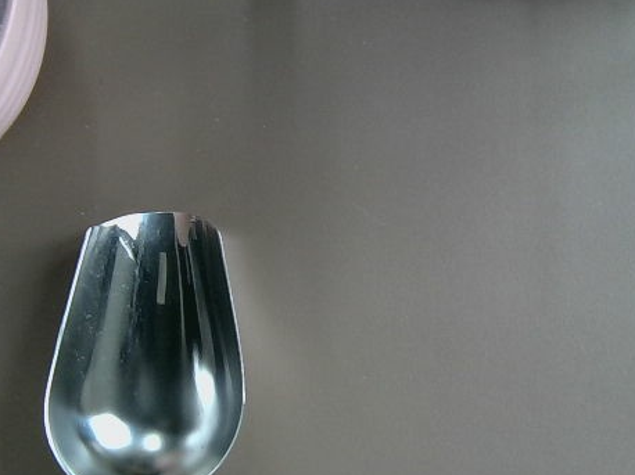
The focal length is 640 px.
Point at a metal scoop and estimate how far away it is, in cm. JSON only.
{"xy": [144, 398], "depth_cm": 33.1}
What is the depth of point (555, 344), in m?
0.344
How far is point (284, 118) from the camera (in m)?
0.347
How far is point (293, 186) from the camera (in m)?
0.347
